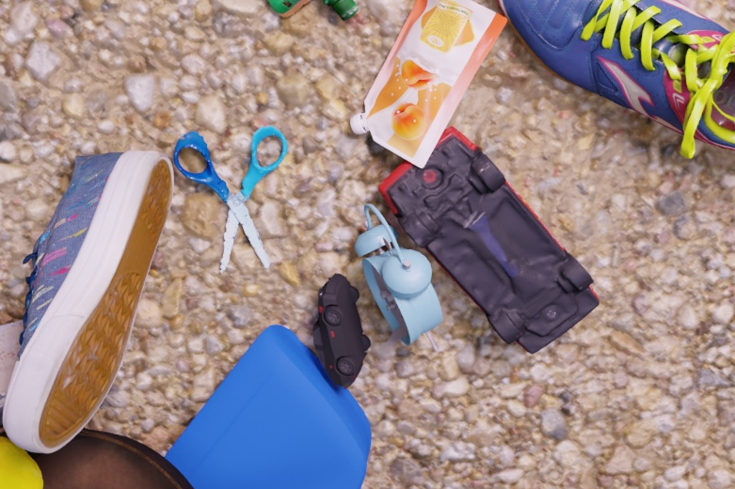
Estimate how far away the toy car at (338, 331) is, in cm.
69.3
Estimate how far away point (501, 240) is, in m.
0.632
